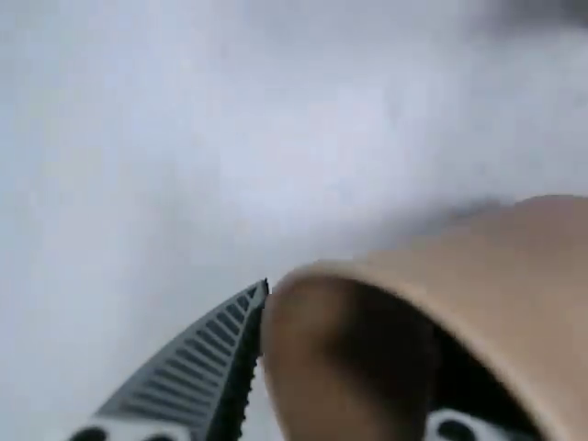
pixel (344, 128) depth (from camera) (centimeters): 16.8
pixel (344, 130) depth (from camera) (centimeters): 16.8
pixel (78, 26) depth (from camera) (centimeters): 22.4
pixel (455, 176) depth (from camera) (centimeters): 15.3
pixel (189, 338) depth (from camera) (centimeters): 10.2
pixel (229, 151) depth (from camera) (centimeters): 19.0
